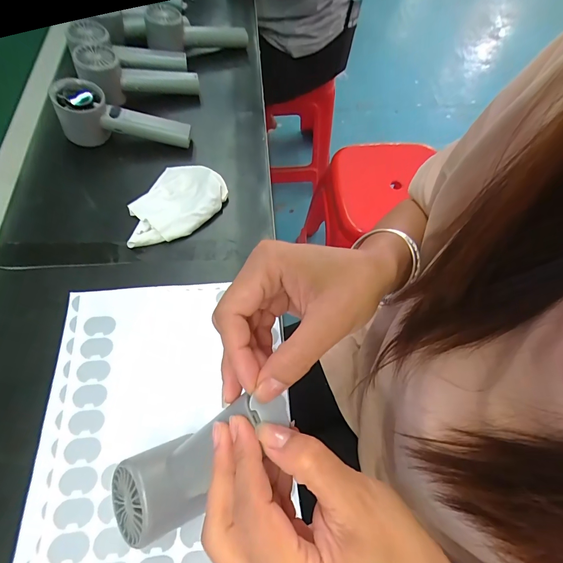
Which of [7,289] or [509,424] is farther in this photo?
[7,289]

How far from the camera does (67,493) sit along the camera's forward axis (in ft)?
0.874

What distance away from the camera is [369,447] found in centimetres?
39.4

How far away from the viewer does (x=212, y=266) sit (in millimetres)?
383

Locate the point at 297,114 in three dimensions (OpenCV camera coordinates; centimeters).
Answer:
(7.8, -82.5, 162.5)

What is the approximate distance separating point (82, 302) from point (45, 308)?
38mm

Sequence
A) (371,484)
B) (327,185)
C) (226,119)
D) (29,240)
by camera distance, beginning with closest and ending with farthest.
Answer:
(371,484) → (29,240) → (226,119) → (327,185)

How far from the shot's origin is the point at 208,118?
509 millimetres

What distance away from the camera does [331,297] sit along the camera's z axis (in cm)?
17.2

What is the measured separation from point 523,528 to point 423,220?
23.9 centimetres

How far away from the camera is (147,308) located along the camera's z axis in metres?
0.342

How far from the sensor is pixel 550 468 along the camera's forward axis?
0.548 ft

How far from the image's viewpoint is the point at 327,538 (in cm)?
14.1

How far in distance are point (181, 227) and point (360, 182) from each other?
0.750 m

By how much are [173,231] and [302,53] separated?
2.779 ft

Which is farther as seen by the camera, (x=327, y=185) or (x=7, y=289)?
(x=327, y=185)

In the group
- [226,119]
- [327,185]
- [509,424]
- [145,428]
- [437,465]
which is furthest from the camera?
[327,185]

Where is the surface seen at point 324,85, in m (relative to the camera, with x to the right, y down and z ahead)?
(0.131, -0.603, 1.016)

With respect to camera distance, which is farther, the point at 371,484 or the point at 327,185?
the point at 327,185

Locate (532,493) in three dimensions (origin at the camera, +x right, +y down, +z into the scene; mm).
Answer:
(130, 110, 171)

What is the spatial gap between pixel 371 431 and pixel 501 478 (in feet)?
0.713

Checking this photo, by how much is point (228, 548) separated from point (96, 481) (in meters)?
0.189

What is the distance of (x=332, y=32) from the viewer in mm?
818
